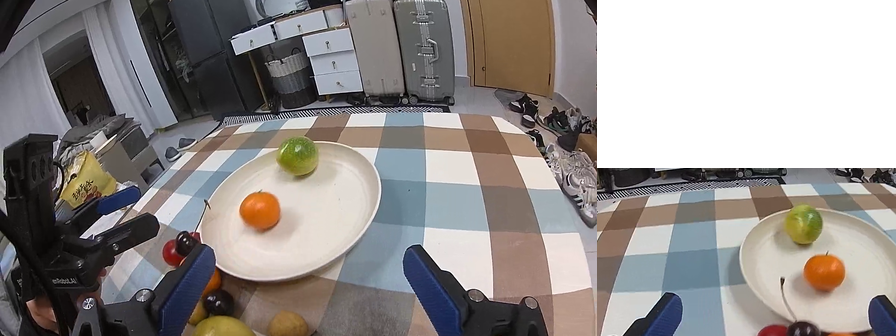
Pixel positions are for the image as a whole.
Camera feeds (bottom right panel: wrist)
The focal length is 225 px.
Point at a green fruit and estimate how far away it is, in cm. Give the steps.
Location: (803, 224)
Opposite edges: (789, 209), (817, 239)
Size in pixels = sqrt((817 - 789)**2 + (239 - 209)**2) = 41 px
Actual size ~ 6.2 cm
Depth = focal length * actual size / size in pixels = 225 * 6.2 / 41 = 34.0 cm
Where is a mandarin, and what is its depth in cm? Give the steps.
Location: (823, 273)
Opposite edges: (810, 257), (838, 286)
Size in pixels = sqrt((838 - 810)**2 + (286 - 257)**2) = 40 px
Actual size ~ 5.2 cm
Depth = focal length * actual size / size in pixels = 225 * 5.2 / 40 = 29.2 cm
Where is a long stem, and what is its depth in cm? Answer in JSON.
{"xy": [785, 301], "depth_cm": 27.5}
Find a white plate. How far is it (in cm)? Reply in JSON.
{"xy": [857, 299], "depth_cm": 27.9}
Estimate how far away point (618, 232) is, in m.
0.36
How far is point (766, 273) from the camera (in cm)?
30.9
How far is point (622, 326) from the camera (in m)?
0.21
